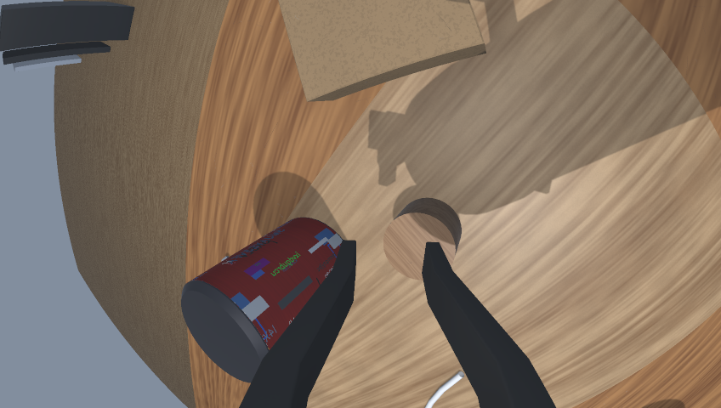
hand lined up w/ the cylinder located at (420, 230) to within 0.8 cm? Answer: no
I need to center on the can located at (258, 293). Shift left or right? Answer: Left, that's it.
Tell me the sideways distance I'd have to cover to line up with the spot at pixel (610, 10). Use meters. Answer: From here, 0.125 m right.
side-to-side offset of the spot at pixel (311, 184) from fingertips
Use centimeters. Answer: Something like 5.3 cm left.
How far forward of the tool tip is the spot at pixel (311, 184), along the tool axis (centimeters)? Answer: Around 9.3 cm forward.
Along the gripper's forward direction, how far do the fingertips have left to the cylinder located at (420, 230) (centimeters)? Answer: The cylinder located at (420, 230) is 3.3 cm ahead.
